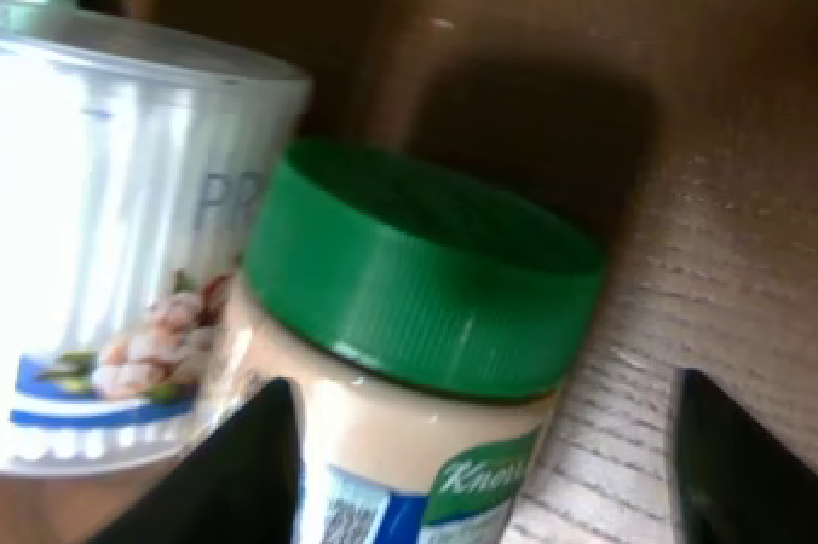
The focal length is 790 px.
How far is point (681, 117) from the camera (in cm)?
16.9
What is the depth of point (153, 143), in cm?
14.1
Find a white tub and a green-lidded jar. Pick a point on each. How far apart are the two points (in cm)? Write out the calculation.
White tub: pixel (95, 126), depth ≈ 13.7 cm
Green-lidded jar: pixel (412, 303), depth ≈ 12.2 cm
Gap across the image ≈ 6.3 cm
Depth gap = 13.7 - 12.2 = 1.5 cm
Total distance = √(gap across the image² + depth gap²) = √(6.3² + 1.5²) = 6.5 cm
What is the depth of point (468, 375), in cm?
12.5
